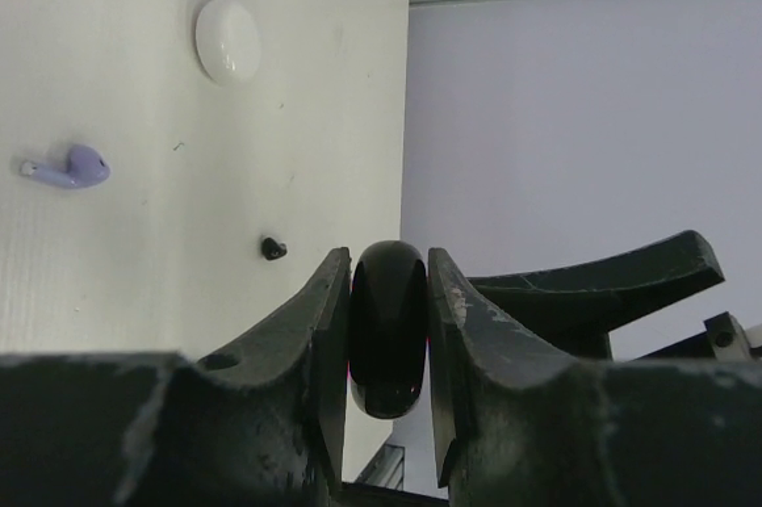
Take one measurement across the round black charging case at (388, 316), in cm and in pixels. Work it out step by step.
Real size ≈ 4.7 cm
Edges: (388, 241), (388, 418)
Size in pixels = 418 − 241 = 177 px
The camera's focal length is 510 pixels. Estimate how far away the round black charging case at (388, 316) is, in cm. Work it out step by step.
Depth = focal length × real size ÷ size in pixels = 510 × 4.7 ÷ 177 = 13.5 cm
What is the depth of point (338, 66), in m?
0.50
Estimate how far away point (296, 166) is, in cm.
41.0
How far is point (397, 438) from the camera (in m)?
0.79
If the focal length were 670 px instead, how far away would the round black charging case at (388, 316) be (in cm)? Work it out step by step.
Depth = focal length × real size ÷ size in pixels = 670 × 4.7 ÷ 177 = 17.8 cm
